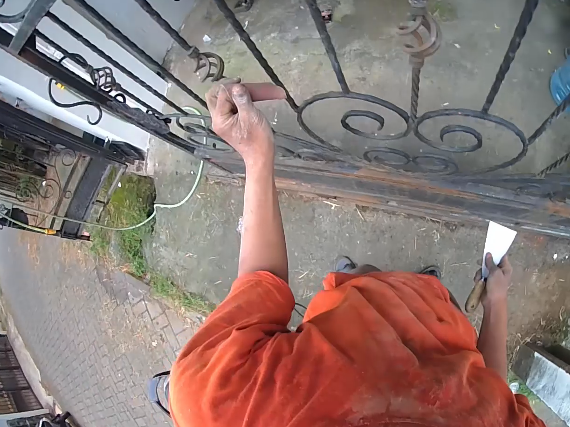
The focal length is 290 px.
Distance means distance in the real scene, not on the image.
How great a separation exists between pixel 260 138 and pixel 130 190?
2.49 m

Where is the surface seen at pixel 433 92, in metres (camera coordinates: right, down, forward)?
(0.716, -0.605, 1.178)

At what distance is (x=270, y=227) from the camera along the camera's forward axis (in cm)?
42.3

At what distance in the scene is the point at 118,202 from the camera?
2.49 meters

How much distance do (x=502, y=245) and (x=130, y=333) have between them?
2.69 meters

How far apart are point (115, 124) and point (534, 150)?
3.27m

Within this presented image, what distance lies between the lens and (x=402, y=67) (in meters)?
1.25

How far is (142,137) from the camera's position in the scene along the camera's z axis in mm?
2045

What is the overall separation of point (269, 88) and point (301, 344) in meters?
0.30

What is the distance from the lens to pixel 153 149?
2.03 metres

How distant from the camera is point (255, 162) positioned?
37.6 centimetres

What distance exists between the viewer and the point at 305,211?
154.3cm

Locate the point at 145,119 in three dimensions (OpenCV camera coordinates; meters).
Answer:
(-0.440, -0.276, 0.770)

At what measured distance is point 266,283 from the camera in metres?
0.38

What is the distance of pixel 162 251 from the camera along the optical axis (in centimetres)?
203.2

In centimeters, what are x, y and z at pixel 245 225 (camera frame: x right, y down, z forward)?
(-5.9, 1.8, 42.0)

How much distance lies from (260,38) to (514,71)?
156.0cm

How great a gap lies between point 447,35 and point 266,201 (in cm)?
147.7
